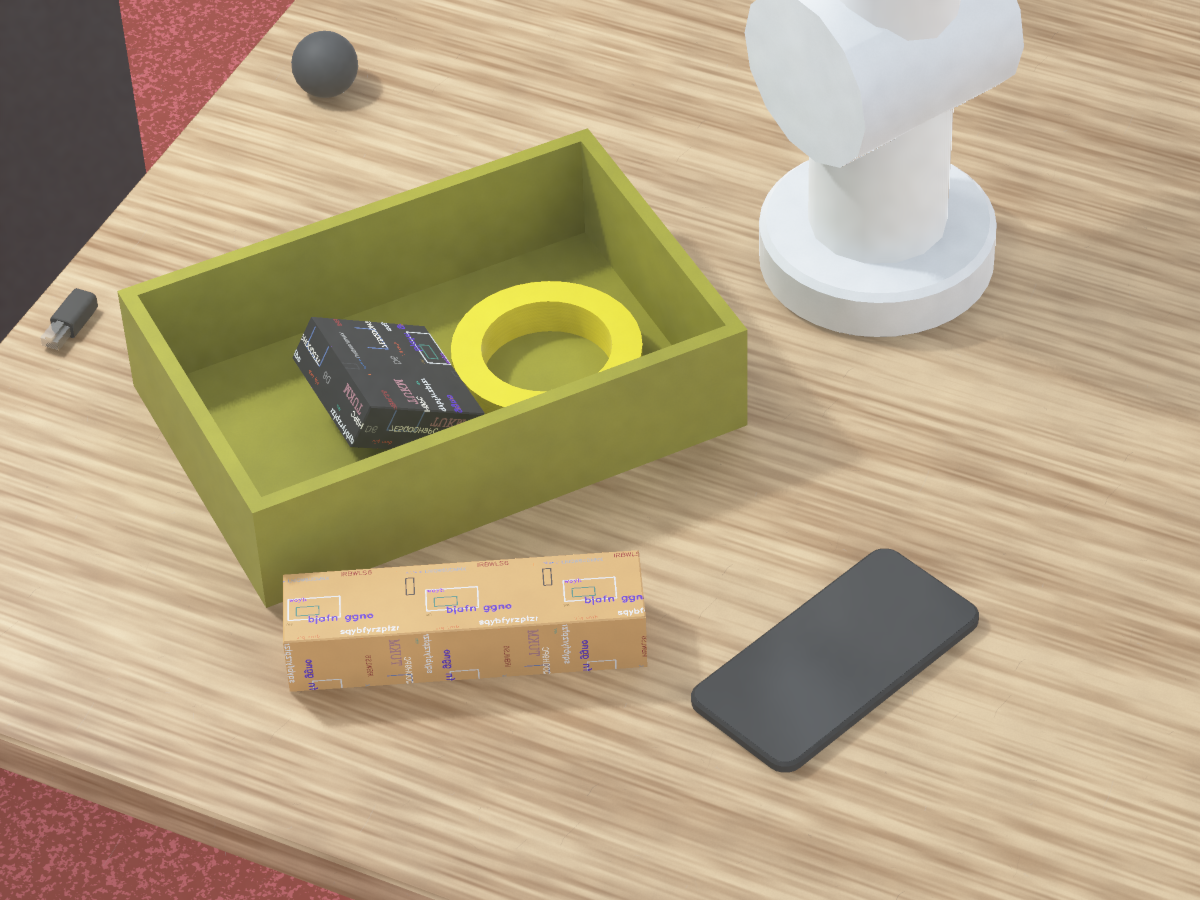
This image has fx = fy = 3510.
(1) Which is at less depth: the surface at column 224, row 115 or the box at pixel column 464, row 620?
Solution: The box at pixel column 464, row 620.
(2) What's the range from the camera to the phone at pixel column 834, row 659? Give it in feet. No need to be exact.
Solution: 6 ft.
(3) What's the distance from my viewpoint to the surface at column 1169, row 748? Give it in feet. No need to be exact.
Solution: 6 ft.
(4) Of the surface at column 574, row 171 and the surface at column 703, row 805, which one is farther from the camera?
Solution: The surface at column 574, row 171.
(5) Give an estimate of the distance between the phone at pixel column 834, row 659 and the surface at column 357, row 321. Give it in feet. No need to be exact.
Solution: 1 ft.
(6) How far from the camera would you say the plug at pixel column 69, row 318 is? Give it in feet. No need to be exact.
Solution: 7 ft.
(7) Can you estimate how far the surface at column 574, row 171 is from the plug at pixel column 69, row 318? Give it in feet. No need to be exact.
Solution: 1 ft.
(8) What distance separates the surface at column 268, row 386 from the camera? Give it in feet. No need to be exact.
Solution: 7 ft.
